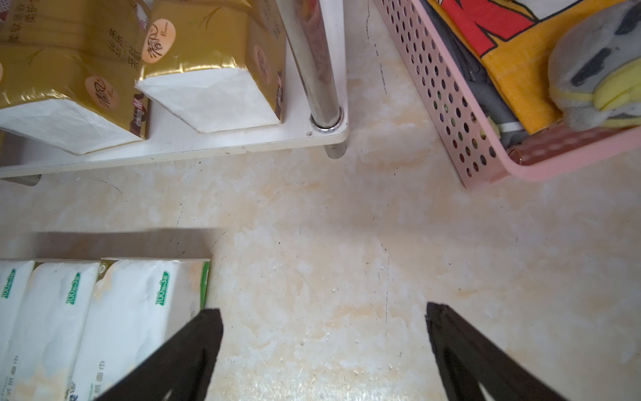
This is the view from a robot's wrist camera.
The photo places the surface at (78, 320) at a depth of 8.4 in.
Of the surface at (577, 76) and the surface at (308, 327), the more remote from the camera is the surface at (308, 327).
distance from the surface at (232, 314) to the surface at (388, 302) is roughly 6.6 in
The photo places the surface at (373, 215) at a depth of 9.6 in.
